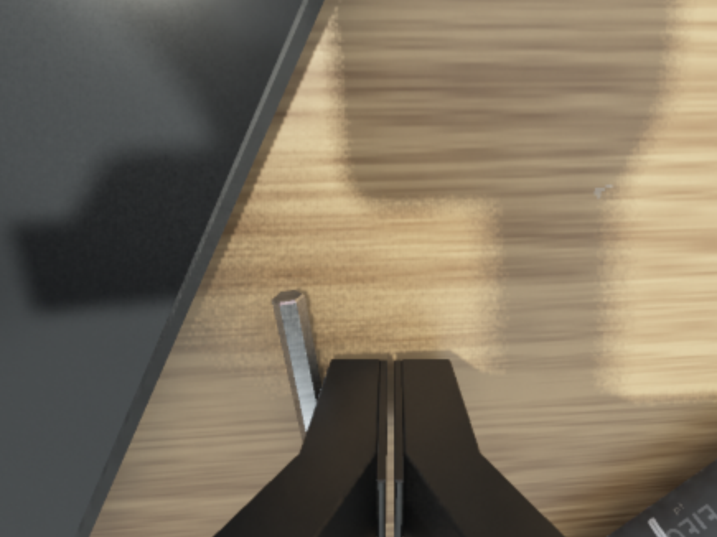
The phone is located 0.050 metres from the end effector's fingertips.
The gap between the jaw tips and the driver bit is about 0.016 metres.
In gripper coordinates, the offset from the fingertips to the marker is 0.049 metres right, 0.027 metres down and 0.002 metres back.
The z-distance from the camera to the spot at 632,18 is 0.079 metres.
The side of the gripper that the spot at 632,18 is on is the right.
